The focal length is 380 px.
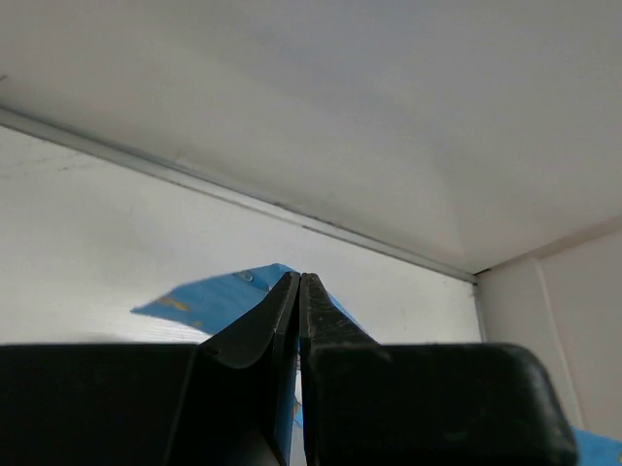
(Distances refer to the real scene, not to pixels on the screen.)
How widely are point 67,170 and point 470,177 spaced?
23.69 inches

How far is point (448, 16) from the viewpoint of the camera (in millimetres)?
383

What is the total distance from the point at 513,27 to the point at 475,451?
0.476m

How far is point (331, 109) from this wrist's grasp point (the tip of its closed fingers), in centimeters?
39.5

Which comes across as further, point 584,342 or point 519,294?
point 519,294

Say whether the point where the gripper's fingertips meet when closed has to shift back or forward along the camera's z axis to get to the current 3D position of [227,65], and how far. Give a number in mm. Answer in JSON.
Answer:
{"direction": "forward", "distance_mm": 290}

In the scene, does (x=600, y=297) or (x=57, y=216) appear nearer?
(x=57, y=216)

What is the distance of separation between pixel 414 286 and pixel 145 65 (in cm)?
65.0

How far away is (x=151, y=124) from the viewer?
1.720ft

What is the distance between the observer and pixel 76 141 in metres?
0.522

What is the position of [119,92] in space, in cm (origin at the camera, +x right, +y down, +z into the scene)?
(-24.5, -18.4, 47.4)

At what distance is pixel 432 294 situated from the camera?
0.859 metres

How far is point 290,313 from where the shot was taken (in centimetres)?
10.5

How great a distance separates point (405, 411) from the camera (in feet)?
0.100

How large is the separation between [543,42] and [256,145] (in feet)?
1.233

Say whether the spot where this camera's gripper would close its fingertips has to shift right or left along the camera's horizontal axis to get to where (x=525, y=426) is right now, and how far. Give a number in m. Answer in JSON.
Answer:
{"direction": "right", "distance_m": 0.023}

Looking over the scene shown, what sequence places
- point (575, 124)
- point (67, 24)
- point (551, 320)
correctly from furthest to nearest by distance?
point (551, 320), point (575, 124), point (67, 24)

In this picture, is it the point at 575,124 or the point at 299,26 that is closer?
the point at 299,26

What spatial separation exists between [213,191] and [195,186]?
2.9 centimetres

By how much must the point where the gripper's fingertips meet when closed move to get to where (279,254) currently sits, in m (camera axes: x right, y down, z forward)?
(-0.053, 0.012, 0.502)

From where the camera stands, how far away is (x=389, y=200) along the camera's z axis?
69.2cm

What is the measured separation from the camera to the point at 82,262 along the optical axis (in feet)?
1.551

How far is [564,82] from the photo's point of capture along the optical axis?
45.4cm

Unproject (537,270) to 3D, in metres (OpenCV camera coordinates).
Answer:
(0.532, 0.076, 0.896)

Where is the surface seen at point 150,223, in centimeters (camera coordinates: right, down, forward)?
(-23.3, -2.1, 54.0)

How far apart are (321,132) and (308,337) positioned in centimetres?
48.6

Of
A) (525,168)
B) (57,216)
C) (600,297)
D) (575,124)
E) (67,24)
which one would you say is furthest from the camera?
(600,297)
